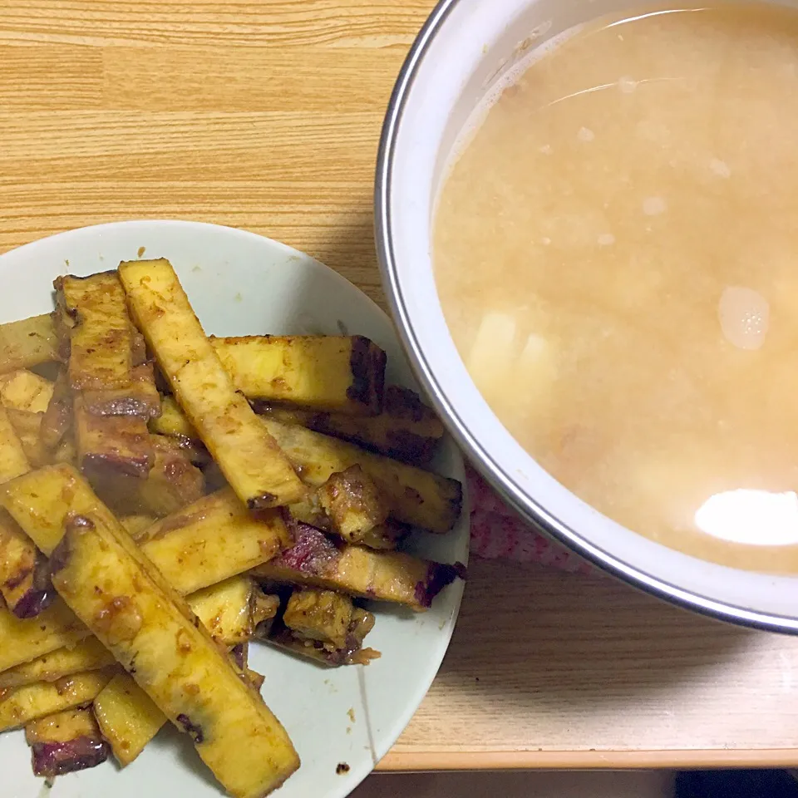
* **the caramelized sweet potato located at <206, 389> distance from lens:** 33.7 centimetres
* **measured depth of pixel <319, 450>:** 34.6 centimetres
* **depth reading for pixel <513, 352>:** 30.3 centimetres
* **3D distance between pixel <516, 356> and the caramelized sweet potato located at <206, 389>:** 9.4 centimetres
